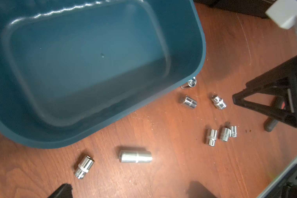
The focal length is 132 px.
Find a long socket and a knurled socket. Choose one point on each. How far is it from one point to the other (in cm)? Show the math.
Long socket: at (135, 156), depth ≈ 19.1 cm
Knurled socket: at (84, 167), depth ≈ 16.9 cm
Difference in the image plane ≈ 6.6 cm
Depth difference = 19.1 - 16.9 = 2.2 cm
Distance = √(difference in the image plane² + depth difference²) = √(6.6² + 2.2²) = 7.0 cm
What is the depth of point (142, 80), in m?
0.211
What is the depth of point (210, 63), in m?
0.268
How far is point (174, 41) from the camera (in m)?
0.214
